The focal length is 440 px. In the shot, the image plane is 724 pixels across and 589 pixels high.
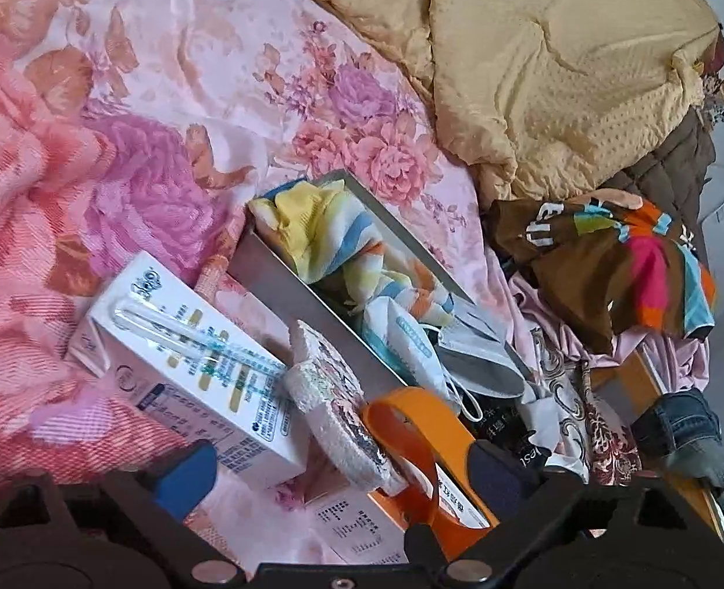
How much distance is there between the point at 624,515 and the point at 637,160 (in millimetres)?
947

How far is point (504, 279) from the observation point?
2.250 ft

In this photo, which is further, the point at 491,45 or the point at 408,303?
the point at 491,45

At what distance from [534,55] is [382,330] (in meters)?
0.93

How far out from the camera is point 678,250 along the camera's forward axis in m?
0.68

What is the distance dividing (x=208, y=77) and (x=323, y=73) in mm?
231

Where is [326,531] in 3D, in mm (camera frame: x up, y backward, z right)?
(-119, -196, -17)

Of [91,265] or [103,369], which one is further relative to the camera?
[91,265]

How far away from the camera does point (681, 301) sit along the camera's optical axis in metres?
0.65

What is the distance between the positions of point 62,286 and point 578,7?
1219 millimetres

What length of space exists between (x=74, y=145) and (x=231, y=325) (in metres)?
0.11

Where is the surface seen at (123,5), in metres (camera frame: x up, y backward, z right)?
(0.203, -0.214, -0.156)

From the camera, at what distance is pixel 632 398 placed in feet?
2.05

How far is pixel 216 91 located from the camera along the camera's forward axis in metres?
0.37

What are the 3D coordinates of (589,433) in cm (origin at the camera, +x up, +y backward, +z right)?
(-17.9, -51.0, 31.0)

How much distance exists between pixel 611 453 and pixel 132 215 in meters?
0.58

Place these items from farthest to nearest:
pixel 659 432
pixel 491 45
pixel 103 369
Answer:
pixel 491 45 → pixel 659 432 → pixel 103 369

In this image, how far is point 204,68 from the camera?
37.4 cm

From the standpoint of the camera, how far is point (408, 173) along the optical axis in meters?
0.65

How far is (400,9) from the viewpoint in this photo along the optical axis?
647 mm

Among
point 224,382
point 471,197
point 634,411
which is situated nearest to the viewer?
point 224,382

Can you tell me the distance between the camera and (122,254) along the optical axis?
0.637ft

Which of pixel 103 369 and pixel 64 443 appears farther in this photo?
pixel 103 369
